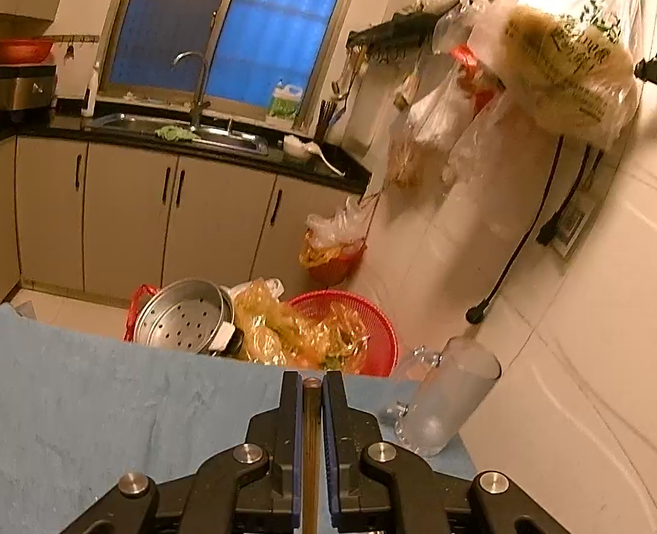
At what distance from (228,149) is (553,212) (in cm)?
110.5

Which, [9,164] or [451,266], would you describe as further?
[9,164]

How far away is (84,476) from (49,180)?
131.9 centimetres

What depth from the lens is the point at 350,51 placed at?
1.552 meters

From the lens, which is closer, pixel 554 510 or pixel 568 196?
pixel 554 510

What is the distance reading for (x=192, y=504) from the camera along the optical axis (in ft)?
0.198

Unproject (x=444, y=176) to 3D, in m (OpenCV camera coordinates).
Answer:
(0.279, -0.218, 0.828)

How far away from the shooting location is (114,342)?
41.2 centimetres

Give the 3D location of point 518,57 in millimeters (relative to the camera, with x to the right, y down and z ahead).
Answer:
(262, -289, 389)

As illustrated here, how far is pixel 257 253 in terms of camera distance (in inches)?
56.61

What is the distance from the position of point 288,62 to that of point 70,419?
1.858 meters

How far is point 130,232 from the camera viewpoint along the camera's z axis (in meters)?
1.284

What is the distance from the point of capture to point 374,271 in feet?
3.853

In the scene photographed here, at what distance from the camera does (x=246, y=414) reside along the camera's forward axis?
39.9 cm

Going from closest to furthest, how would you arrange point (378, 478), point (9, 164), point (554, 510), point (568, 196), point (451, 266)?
point (378, 478) < point (554, 510) < point (568, 196) < point (451, 266) < point (9, 164)

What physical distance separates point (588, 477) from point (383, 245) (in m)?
0.902

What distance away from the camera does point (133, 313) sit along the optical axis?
2.500ft

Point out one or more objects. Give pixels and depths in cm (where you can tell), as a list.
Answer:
- blue cloth (57, 433): 26.9 cm
- wooden chopstick (310, 475)
- glass mug (449, 404)
